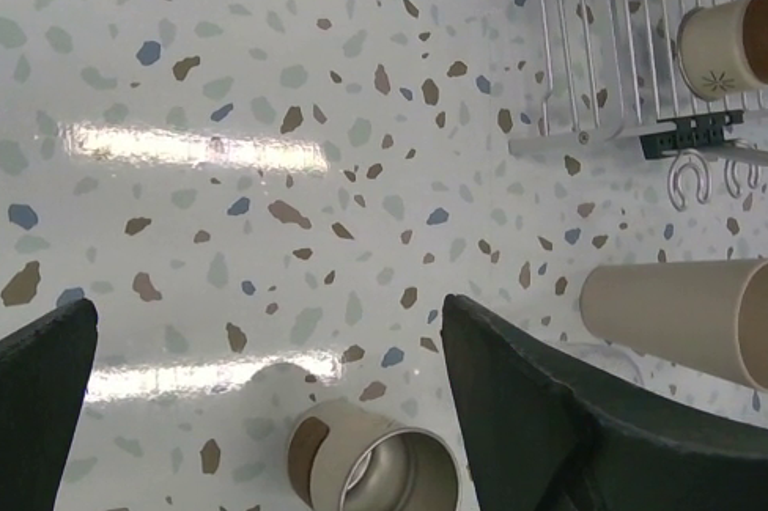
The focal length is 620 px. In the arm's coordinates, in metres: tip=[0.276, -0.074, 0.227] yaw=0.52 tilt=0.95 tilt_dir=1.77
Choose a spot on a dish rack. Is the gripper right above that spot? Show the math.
Dish rack: pixel (611, 82)
Where the gripper would land: (128, 263)
Gap right in the image ≈ 0.290 m
Gap up in the image ≈ 0.115 m
Image right, in the arm's axes = (cos(yaw), sin(yaw)) = (cos(0.52), sin(0.52)) = (0.868, 0.497)
Image up, in the arm's axes = (-sin(yaw), cos(yaw)) = (-0.497, 0.868)
Move = gap right * image right + gap up * image up = 0.290 * (0.868, 0.497) + 0.115 * (-0.497, 0.868) = (0.195, 0.244) m
Goal = tip + move = (0.276, -0.074) + (0.195, 0.244) = (0.471, 0.170) m
Distance to move = sqrt(0.195^2 + 0.244^2) = 0.312 m
Lined up (within 0.02 m)? 0.312 >= 0.02, so no
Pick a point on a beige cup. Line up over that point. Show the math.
Beige cup: pixel (720, 318)
Where the gripper would land: (128, 263)
Gap right in the image ≈ 0.346 m
Gap up in the image ≈ -0.037 m
Image right, in the arm's axes = (cos(yaw), sin(yaw)) = (cos(0.52), sin(0.52)) = (0.868, 0.497)
Image up, in the arm's axes = (-sin(yaw), cos(yaw)) = (-0.497, 0.868)
Move = gap right * image right + gap up * image up = 0.346 * (0.868, 0.497) + (-0.037) * (-0.497, 0.868) = (0.319, 0.140) m
Goal = tip + move = (0.276, -0.074) + (0.319, 0.140) = (0.595, 0.066) m
Distance to move = sqrt(0.319^2 + 0.140^2) = 0.348 m
Lined up to begin with (within 0.02 m)? 0.348 >= 0.02, so no
